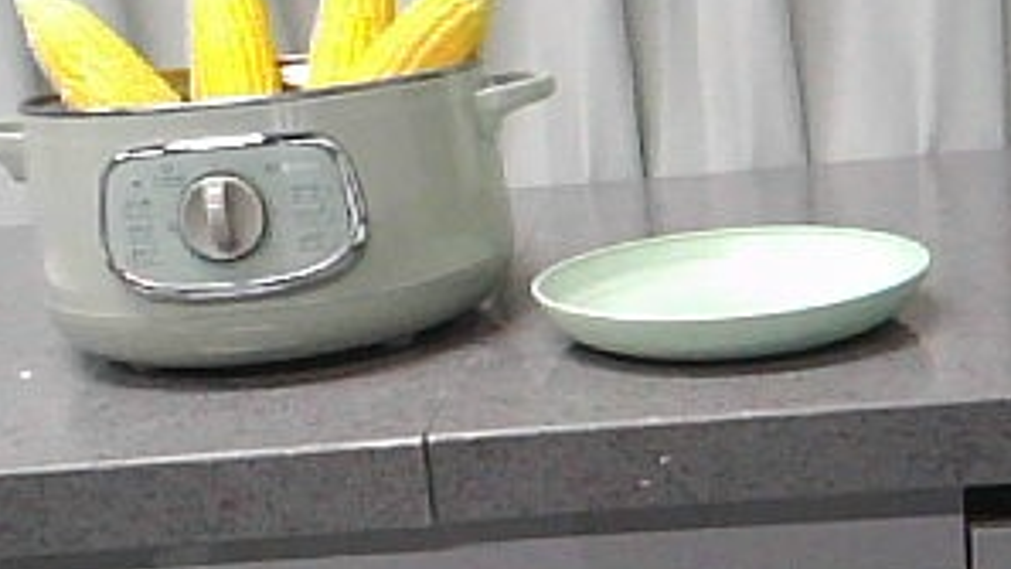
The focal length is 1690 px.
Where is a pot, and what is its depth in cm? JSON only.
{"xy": [284, 226], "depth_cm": 77.8}
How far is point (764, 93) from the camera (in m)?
1.301
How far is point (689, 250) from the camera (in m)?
0.920
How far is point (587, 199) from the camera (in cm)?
125.1
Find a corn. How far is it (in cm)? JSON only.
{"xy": [79, 49], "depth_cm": 88.0}
